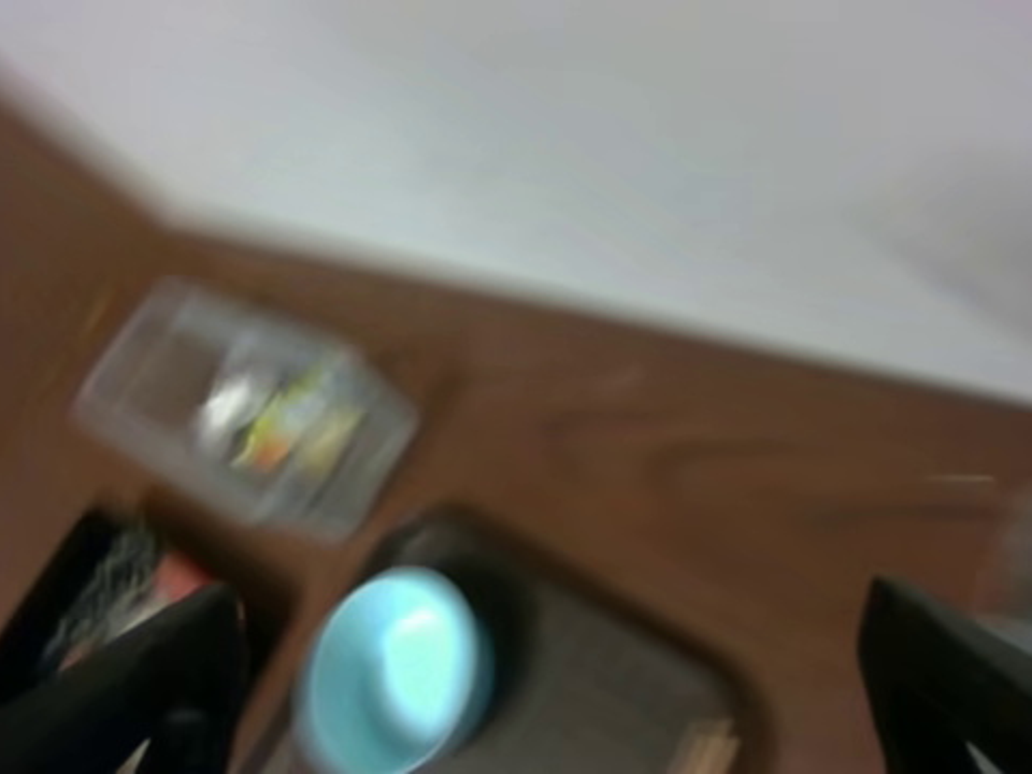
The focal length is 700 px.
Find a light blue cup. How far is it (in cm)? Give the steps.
Pixel: (394, 691)
Edges: (306, 670), (491, 670)
Apparent size = 491 - 306 = 185 px
Physical size ~ 12.5 cm
Distance from the camera = focal length * physical size / apparent size = 700 * 12.5 / 185 = 47.3 cm
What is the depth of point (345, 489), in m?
0.530
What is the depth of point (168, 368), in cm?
67.5
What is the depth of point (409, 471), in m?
0.563
